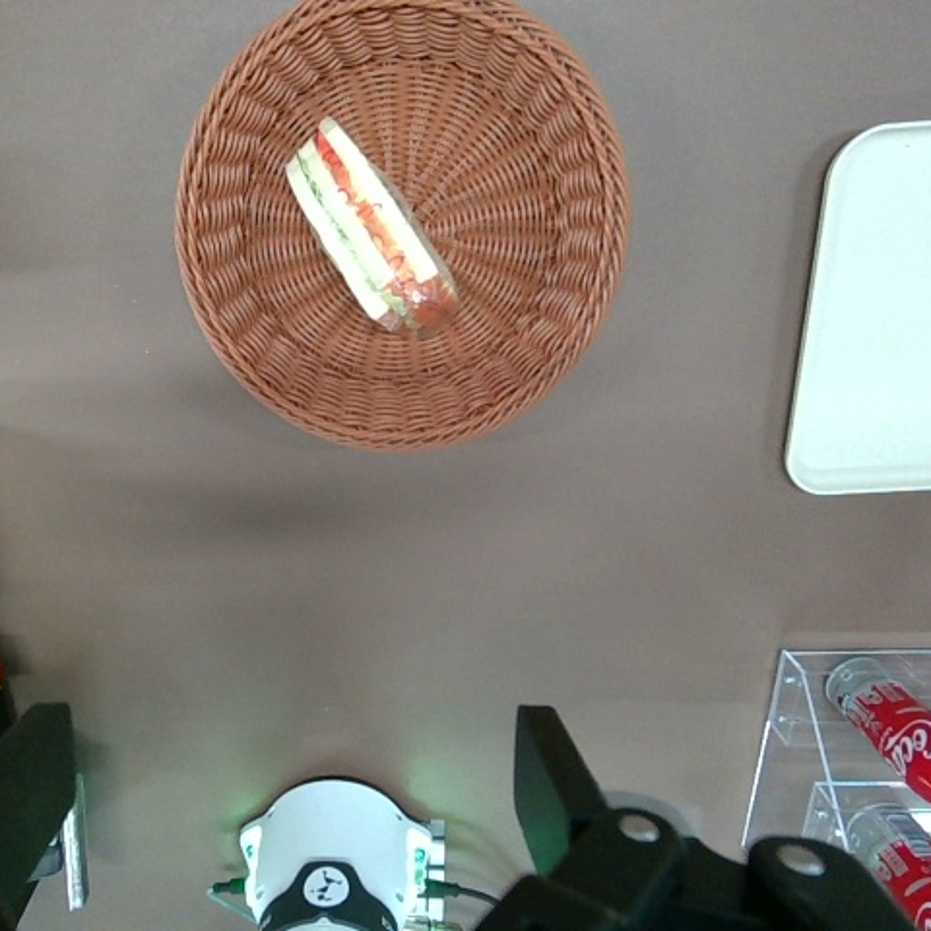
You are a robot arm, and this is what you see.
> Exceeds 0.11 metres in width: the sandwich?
no
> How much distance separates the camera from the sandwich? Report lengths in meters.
0.442
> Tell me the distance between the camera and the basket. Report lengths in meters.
0.545
